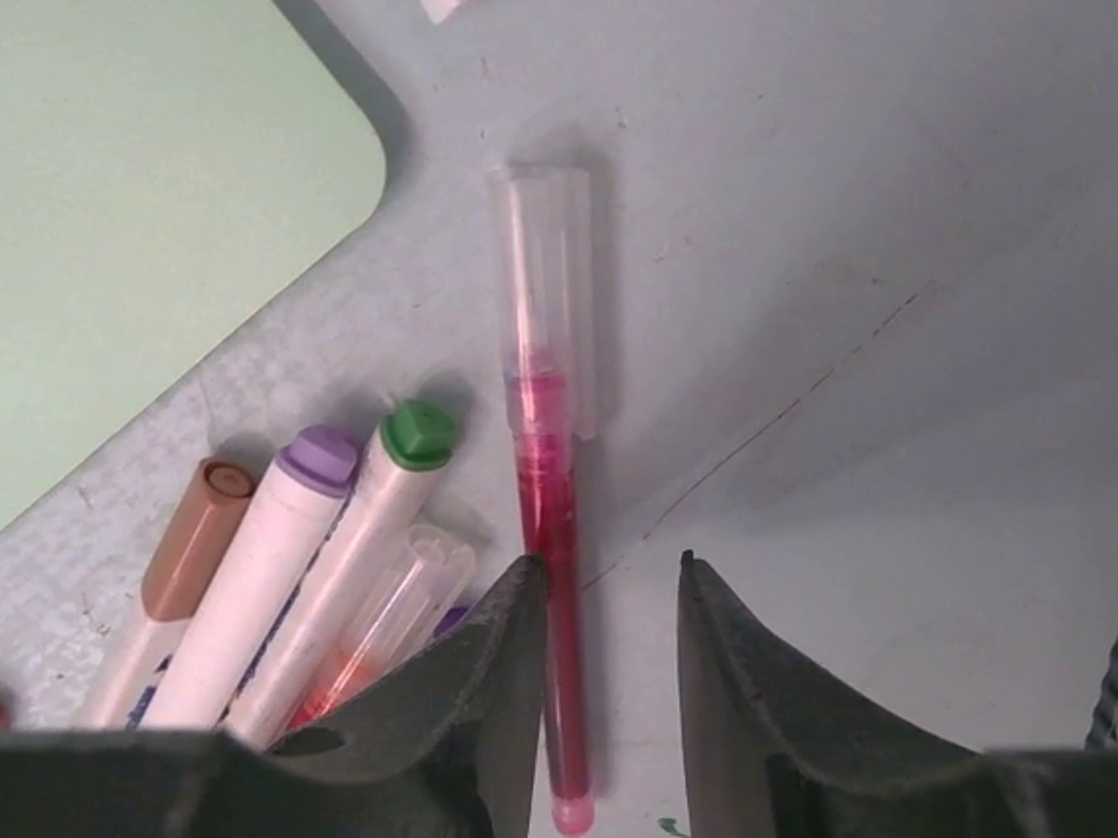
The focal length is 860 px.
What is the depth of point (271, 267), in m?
0.129
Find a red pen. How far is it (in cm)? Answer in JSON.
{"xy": [540, 196], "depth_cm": 12.4}
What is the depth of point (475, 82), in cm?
11.9
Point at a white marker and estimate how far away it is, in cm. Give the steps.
Location: (295, 504)
Edge pixels: (220, 568), (283, 600)
Apparent span = √((283 − 220)² + (600 − 568)²) = 71 px
Real span ≈ 1.2 cm
Distance from the camera = focal length × real span ÷ apparent span = 860 × 1.2 ÷ 71 = 14.5 cm
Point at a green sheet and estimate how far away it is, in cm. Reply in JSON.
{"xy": [79, 168], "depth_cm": 12.2}
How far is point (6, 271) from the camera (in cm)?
12.9
